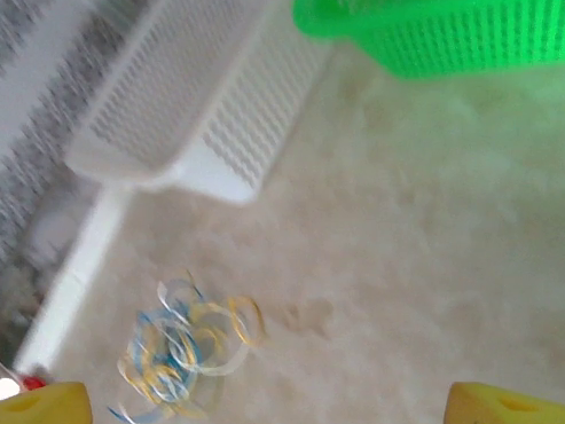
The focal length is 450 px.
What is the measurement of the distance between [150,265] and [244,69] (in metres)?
0.240

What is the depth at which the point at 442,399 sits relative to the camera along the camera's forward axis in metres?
0.239

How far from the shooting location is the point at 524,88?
0.304 meters

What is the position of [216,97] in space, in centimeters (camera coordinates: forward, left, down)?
(33.5, 4.9, -8.4)

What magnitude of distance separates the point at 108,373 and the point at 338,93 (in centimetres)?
35.0

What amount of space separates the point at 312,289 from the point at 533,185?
15.7cm

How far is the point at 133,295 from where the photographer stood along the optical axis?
47.2 centimetres

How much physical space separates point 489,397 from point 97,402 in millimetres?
430

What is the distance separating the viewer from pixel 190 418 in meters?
0.340

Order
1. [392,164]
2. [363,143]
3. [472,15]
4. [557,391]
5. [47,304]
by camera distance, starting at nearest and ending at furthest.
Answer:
1. [557,391]
2. [472,15]
3. [392,164]
4. [363,143]
5. [47,304]

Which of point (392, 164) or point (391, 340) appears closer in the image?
point (391, 340)

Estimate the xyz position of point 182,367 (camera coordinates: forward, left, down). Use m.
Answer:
(0.355, 0.081, 0.125)

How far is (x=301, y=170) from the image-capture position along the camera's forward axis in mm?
402

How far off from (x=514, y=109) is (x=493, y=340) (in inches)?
6.05

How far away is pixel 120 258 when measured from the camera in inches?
20.66

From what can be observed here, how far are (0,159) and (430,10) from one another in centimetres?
67.0

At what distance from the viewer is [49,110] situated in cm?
73.5

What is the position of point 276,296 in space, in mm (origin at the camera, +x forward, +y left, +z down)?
(349, 5, 66)

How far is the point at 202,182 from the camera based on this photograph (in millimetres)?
364

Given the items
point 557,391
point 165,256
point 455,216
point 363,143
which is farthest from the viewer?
point 165,256

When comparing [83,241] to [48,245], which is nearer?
[83,241]

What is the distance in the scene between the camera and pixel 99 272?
1.775 feet

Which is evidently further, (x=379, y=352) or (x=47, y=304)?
(x=47, y=304)
